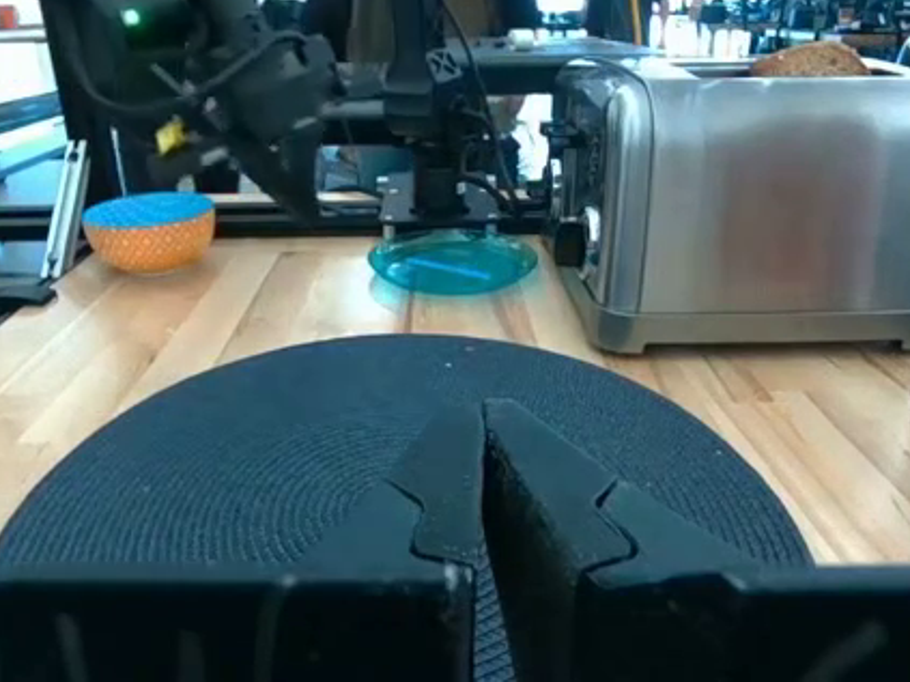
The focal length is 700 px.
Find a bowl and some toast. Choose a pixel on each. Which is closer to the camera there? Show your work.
Bowl: at (151, 229), depth ~ 62.7 cm
Toast: at (820, 59), depth ~ 47.5 cm
Comparison: 47.5 < 62.7
Closer: toast
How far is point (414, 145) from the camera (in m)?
0.72
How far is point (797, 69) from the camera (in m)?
0.47
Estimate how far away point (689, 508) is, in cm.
34.9
